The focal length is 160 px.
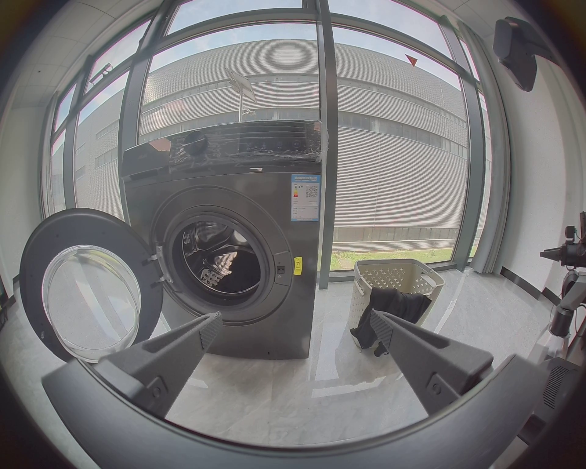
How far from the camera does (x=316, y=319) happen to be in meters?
0.810

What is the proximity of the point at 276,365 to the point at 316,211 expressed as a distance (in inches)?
25.28

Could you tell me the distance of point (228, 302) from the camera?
1.622ft

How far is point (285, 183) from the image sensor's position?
353 millimetres

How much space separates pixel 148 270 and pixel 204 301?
0.205 m

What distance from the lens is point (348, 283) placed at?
44.14 inches

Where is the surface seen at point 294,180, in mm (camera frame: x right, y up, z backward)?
(5, 121, -352)

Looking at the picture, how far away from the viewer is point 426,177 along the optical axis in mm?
965

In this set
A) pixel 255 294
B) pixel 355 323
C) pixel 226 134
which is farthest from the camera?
pixel 355 323

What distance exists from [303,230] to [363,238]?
88.2 centimetres

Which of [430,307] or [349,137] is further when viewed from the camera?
[349,137]

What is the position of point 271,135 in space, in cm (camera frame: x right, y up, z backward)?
(-4.7, 21.8, -31.8)

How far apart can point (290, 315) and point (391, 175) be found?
1.079m

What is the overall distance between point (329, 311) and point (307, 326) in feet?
1.391

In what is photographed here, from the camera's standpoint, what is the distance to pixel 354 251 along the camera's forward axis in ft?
3.768

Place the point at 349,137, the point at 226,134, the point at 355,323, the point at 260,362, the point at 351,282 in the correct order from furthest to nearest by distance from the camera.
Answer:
1. the point at 351,282
2. the point at 349,137
3. the point at 355,323
4. the point at 260,362
5. the point at 226,134

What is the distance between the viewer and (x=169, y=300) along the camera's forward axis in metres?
0.459

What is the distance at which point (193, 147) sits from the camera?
31.1cm

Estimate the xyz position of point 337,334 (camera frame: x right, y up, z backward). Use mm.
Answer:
(227, -505, -703)

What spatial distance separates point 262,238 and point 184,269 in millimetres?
327

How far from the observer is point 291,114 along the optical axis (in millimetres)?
833

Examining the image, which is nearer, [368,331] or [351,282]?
[368,331]

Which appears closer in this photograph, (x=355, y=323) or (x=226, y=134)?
(x=226, y=134)
